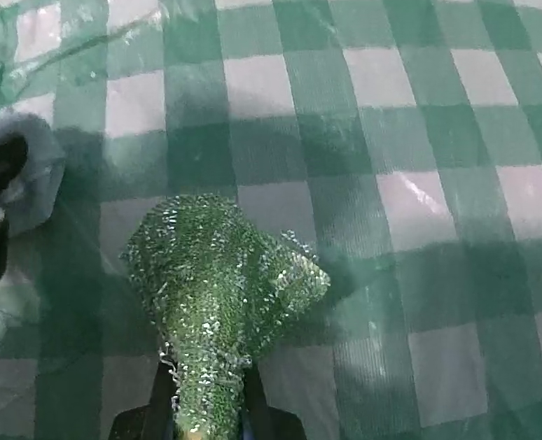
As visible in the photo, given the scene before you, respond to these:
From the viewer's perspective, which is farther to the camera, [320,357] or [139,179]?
[139,179]

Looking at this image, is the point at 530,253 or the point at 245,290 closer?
the point at 245,290

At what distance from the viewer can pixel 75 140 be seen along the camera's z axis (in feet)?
0.629

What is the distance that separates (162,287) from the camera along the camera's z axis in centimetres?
11.0

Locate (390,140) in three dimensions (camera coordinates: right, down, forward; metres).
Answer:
(0.054, -0.036, 0.188)

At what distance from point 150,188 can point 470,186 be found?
141mm

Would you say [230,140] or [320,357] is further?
[230,140]

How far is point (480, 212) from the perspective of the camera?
0.173 m

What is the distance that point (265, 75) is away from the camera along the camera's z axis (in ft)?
0.660

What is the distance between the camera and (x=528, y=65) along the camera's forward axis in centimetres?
20.1

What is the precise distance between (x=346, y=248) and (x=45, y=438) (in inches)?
5.55

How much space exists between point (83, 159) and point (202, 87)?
2.60 inches

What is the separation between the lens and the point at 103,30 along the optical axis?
8.28 inches

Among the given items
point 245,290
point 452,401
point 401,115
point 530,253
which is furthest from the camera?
point 401,115

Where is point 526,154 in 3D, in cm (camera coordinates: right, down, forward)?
(12.5, -3.5, 18.3)

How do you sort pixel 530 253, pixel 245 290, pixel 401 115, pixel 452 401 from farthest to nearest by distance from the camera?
1. pixel 401 115
2. pixel 530 253
3. pixel 452 401
4. pixel 245 290

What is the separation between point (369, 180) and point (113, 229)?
111mm

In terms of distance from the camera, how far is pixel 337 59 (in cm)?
20.3

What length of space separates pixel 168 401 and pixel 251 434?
0.021 meters

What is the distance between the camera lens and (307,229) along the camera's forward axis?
174mm

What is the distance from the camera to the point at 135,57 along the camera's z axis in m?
0.206

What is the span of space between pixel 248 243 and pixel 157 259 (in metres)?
0.026

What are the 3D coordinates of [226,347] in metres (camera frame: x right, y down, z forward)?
(-0.010, 0.029, 0.097)
